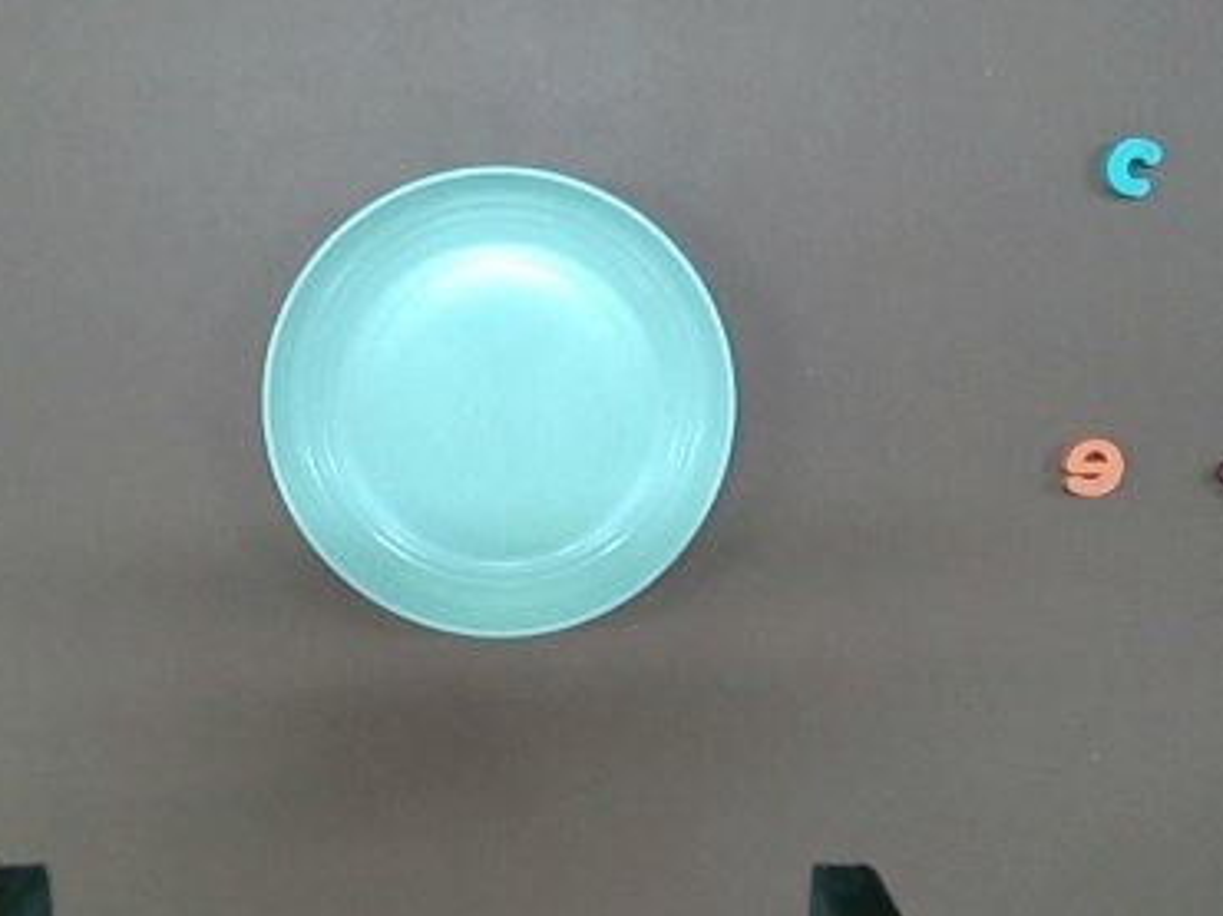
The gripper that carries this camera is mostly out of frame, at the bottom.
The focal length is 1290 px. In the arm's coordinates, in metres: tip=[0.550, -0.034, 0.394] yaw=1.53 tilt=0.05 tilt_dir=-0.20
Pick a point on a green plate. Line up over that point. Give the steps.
Green plate: at (500, 362)
Going straight down, the gripper lands at: (500, 427)
Offset right in the image ≈ 0.001 m
Offset up in the image ≈ 0.028 m
Image right, in the arm's axes = (cos(yaw), sin(yaw)) = (cos(1.53), sin(1.53)) = (0.041, 0.999)
Image up, in the arm's axes = (-sin(yaw), cos(yaw)) = (-0.999, 0.041)
Move = offset right × image right + offset up × image up = 0.001 × (0.041, 0.999) + 0.028 × (-0.999, 0.041) = (-0.028, 0.002) m
Target = tip + move = (0.550, -0.034) + (-0.028, 0.002) = (0.522, -0.032) m
Distance to move = √((-0.028)² + 0.002²) = 0.028 m
Lined up before the move (within 0.02 m)? 0.028 ≥ 0.02, so no
